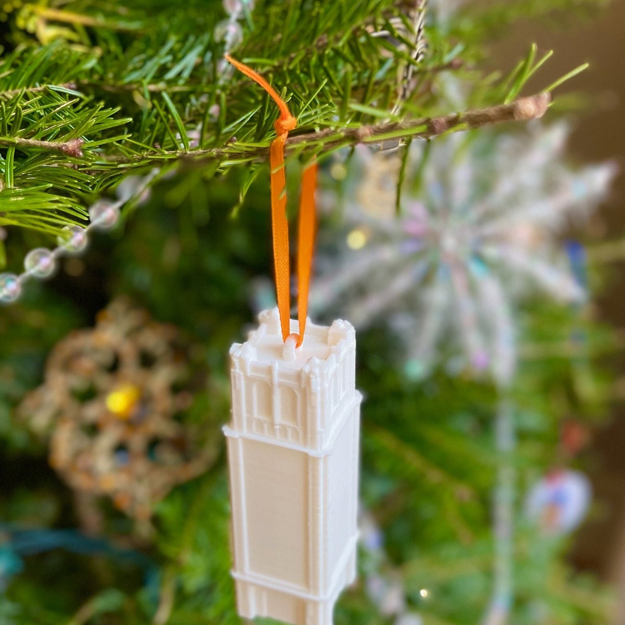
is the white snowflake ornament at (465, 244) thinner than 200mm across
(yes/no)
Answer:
Yes.
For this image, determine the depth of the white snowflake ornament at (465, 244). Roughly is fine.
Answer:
425mm.
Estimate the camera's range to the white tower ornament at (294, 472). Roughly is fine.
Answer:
250mm.
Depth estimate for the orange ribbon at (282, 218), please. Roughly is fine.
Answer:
243mm.
